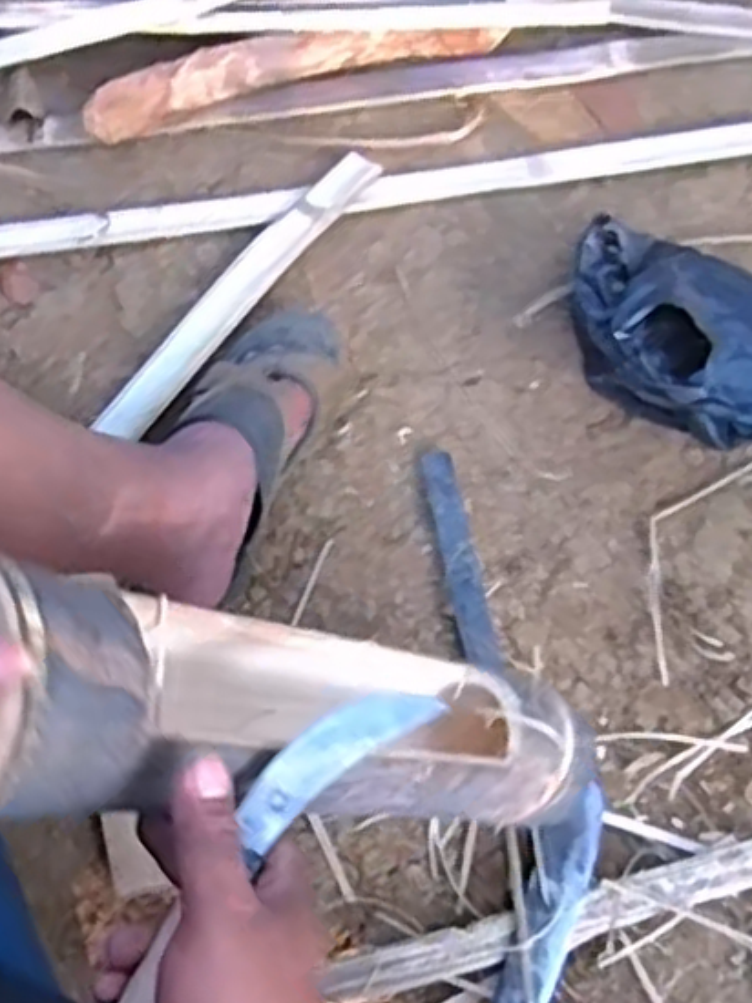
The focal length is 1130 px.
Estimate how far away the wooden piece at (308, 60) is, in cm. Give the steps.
Opposite edges: (85, 133), (497, 31)
True span ~ 37.8 cm
Span in pixels = sqrt((497 - 85)**2 + (133 - 31)**2) = 424 px
Distance from the camera = focal length * true span / span in pixels = 1130 * 37.8 / 424 = 100.7 cm
